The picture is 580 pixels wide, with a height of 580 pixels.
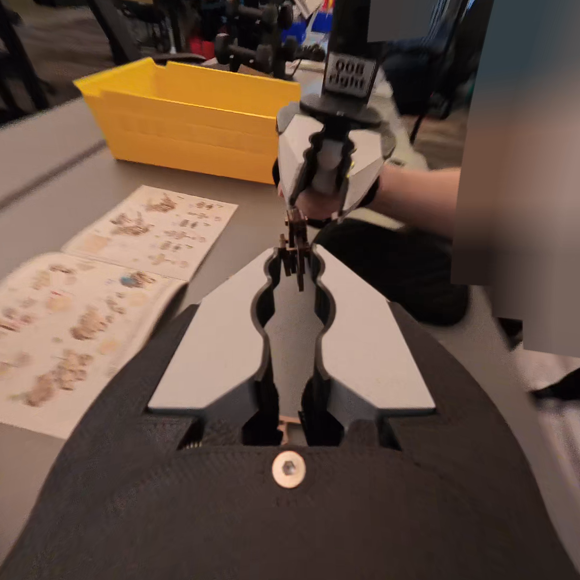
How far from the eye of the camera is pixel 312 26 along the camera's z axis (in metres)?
1.881

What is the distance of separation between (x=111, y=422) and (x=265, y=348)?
1.50 inches

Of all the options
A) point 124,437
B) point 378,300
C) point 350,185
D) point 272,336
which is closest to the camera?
point 124,437

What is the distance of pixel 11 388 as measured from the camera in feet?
0.695

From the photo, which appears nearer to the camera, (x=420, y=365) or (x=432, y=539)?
(x=432, y=539)

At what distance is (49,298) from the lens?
0.249 meters

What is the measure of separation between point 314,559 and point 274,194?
1.394ft

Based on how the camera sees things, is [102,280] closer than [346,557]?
No

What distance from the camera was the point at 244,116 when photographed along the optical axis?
35.8 cm

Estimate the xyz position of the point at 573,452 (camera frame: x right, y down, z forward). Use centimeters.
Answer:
(26.1, 14.8, 25.9)

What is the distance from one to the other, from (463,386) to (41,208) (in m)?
0.460

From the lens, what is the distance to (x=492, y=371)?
0.257 m

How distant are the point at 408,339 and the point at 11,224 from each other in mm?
435

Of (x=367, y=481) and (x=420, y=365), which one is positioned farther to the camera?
(x=420, y=365)

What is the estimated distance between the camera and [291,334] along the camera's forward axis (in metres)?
0.265

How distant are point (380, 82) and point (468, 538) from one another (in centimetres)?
148.3

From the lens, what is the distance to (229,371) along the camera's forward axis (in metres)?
0.074

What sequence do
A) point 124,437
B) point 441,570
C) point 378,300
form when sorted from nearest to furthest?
point 441,570 < point 124,437 < point 378,300

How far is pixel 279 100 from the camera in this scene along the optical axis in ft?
1.689

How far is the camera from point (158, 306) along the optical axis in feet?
0.827

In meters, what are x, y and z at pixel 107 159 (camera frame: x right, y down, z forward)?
(-0.288, -0.211, 0.443)

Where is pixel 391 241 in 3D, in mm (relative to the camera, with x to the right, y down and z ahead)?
(127, -62, 340)

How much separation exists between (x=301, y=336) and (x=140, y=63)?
1.803 ft
